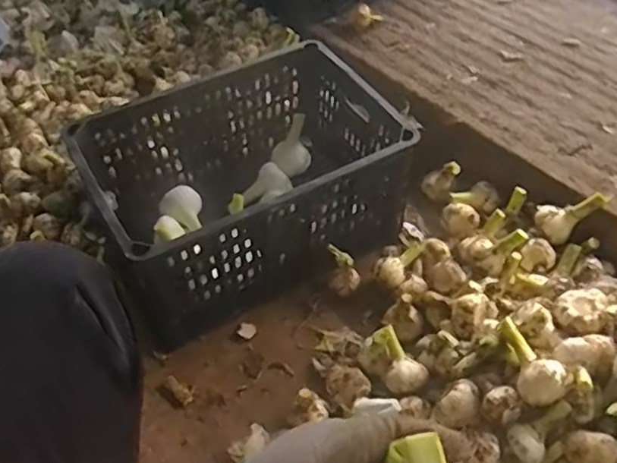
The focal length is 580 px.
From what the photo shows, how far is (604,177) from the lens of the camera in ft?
3.192

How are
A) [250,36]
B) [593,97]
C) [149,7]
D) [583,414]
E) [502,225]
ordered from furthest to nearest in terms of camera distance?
[149,7], [250,36], [593,97], [502,225], [583,414]

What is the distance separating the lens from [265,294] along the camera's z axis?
0.938m

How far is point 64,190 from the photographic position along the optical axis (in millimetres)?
1045

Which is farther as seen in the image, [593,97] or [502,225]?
[593,97]

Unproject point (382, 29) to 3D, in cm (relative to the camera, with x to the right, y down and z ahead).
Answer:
(16.6, -45.2, 129.6)

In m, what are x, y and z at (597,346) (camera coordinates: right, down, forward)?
(0.357, 0.142, 0.717)

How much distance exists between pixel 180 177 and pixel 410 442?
84.5 cm

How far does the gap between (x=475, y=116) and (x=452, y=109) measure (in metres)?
0.045

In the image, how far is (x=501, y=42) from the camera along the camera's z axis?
51.49 inches

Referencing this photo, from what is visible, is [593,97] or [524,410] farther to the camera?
[593,97]

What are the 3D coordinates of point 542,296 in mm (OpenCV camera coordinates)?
(332, 92, 824)

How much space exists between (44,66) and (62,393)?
1.200 metres

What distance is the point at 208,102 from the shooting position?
3.305 ft

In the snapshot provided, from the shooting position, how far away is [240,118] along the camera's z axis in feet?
3.469

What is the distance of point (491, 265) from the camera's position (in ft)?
2.928

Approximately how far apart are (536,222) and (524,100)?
296 millimetres

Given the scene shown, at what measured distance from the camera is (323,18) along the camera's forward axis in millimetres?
1329

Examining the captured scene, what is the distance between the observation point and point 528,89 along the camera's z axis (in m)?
1.151

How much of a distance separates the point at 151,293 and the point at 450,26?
0.962 metres

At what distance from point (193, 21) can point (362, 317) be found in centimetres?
94.0

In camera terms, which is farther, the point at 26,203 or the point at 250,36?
the point at 250,36

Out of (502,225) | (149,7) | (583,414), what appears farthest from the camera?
(149,7)
